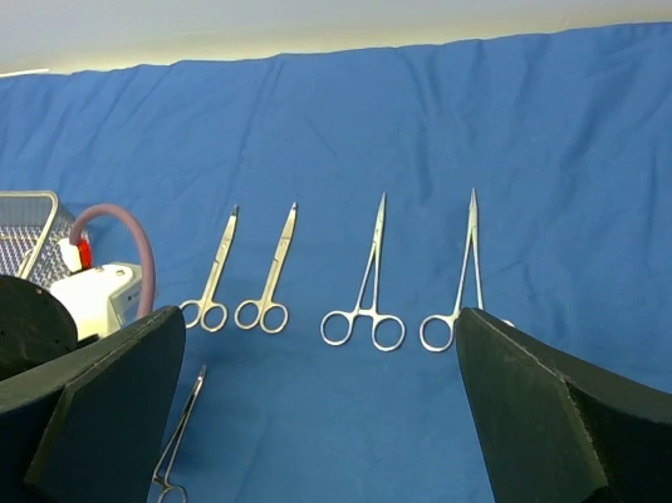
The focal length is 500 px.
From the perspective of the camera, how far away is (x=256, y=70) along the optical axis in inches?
24.01

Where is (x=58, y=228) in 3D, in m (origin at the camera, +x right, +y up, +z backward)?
(-0.276, 0.022, -0.480)

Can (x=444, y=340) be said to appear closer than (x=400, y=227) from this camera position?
Yes

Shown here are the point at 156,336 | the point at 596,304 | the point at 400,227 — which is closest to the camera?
the point at 156,336

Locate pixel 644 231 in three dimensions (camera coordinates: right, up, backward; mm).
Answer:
(251, 16, -406)

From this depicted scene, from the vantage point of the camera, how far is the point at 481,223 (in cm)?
44.3

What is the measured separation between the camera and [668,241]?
1.304 ft

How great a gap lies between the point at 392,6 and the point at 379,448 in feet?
1.519

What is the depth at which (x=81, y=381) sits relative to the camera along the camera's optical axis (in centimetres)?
8.7

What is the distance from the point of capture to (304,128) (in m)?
0.545

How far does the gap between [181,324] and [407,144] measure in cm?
39.7

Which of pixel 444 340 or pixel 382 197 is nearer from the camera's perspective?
pixel 444 340

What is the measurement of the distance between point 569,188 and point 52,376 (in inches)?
17.39

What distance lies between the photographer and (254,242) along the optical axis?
19.22 inches

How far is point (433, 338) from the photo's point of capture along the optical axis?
404mm

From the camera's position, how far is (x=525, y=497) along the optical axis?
9.8cm

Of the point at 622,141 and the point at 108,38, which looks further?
the point at 108,38

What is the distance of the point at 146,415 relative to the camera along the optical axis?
4.63 inches

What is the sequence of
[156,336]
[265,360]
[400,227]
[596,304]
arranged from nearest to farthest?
[156,336]
[596,304]
[265,360]
[400,227]

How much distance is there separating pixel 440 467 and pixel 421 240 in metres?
0.189

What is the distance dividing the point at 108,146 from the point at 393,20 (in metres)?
0.378

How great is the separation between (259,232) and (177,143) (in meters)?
0.179

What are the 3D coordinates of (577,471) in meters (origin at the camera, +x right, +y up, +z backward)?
(0.038, -0.035, -0.079)
